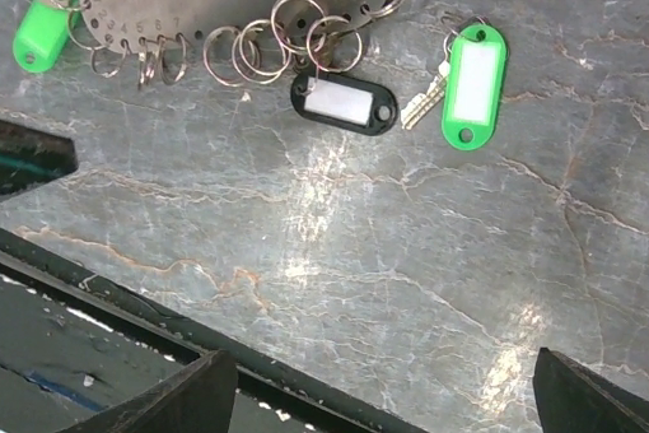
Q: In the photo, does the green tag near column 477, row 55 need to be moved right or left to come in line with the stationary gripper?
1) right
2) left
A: 2
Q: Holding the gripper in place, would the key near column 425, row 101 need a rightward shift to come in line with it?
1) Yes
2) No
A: 2
